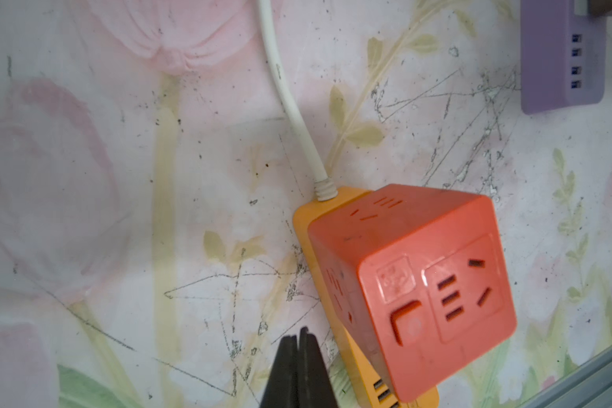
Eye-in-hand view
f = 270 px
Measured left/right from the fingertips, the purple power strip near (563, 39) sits 19.9 centimetres right.
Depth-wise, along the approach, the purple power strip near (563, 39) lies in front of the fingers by 16.4 centimetres.
